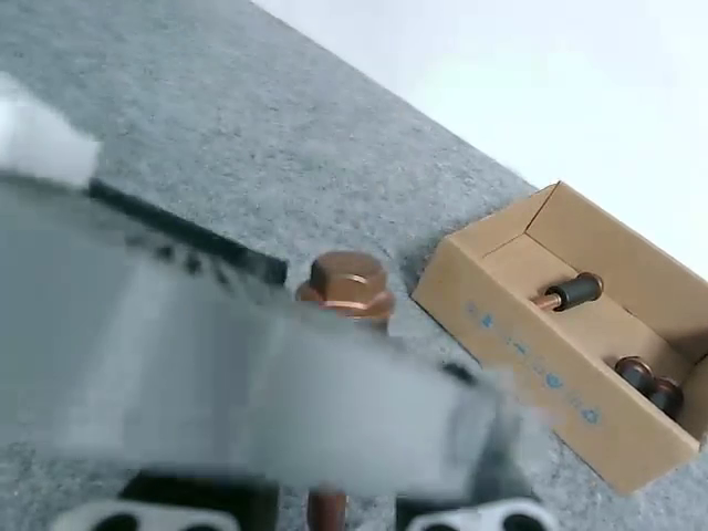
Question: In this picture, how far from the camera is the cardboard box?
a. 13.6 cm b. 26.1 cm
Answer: b

